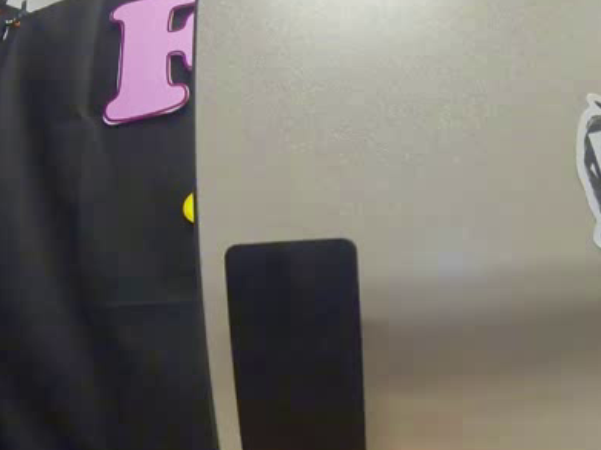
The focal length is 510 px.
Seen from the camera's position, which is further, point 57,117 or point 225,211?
point 57,117

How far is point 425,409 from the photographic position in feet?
0.468

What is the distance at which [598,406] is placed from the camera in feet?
0.451

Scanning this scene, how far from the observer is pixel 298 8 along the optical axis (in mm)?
170

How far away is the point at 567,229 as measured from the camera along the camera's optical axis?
14.6cm

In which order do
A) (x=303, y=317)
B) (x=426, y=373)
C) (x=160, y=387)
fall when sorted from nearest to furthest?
1. (x=303, y=317)
2. (x=426, y=373)
3. (x=160, y=387)

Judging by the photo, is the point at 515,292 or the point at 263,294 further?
the point at 515,292

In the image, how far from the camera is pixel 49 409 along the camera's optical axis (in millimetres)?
747

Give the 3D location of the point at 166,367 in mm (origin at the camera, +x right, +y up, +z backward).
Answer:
(-223, -260, -757)

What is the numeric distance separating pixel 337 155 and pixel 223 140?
1.55 inches

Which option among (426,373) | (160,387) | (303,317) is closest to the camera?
(303,317)

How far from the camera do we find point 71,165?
852mm

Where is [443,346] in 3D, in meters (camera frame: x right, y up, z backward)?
(0.045, -0.042, -0.145)

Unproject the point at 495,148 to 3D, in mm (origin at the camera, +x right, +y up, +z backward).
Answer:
(63, 30, -152)

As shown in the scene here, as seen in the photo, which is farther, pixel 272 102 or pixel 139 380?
pixel 139 380

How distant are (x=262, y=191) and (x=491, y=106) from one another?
83mm

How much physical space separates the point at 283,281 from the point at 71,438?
33.00 inches

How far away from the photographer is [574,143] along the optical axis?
14.9cm

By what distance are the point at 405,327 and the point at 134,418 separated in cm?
74.0

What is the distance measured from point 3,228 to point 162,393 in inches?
18.58

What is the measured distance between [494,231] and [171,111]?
0.803 meters

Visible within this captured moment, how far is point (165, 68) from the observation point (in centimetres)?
87.1

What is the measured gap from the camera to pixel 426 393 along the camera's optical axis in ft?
0.471
